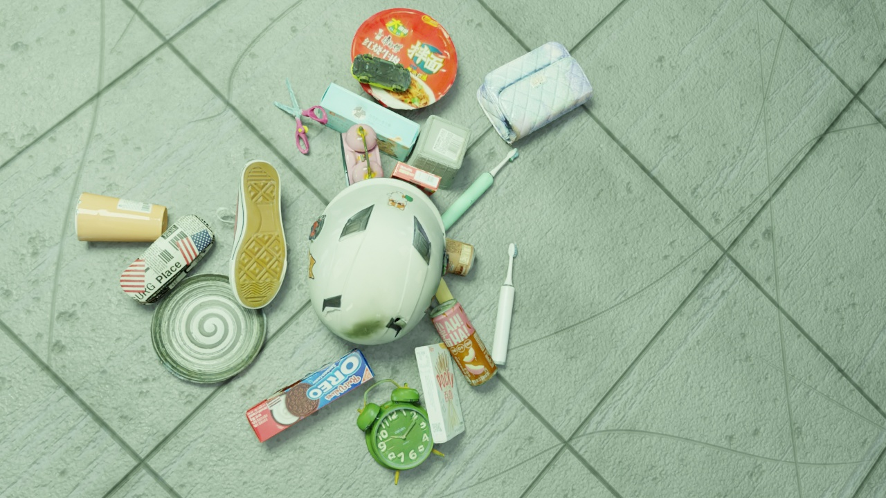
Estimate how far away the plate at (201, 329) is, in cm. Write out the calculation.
Edges: (229, 283), (157, 356)
Actual span across the line of sight ≈ 16.8 cm
Apparent span = sqrt((229 - 157)^2 + (356 - 283)^2) = 103 px
Focal length ≈ 640 px
Depth = focal length * actual span / apparent span = 640 * 16.8 / 103 = 104.4 cm
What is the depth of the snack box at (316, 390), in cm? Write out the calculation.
Edges: (252, 428), (366, 361)
Actual span across the line of sight ≈ 21.6 cm
Apparent span = sqrt((366 - 252)^2 + (428 - 361)^2) = 132 px
Depth = focal length * actual span / apparent span = 640 * 21.6 / 132 = 104.7 cm
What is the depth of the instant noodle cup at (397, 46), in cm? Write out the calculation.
Edges: (350, 57), (457, 57)
Actual span across the line of sight ≈ 19.4 cm
Apparent span = 457 - 350 = 107 px
Depth = focal length * actual span / apparent span = 640 * 19.4 / 107 = 116.0 cm
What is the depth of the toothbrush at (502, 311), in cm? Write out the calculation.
Edges: (513, 243), (497, 365)
Actual span across the line of sight ≈ 22.1 cm
Apparent span = sqrt((513 - 497)^2 + (365 - 243)^2) = 123 px
Depth = focal length * actual span / apparent span = 640 * 22.1 / 123 = 115.0 cm
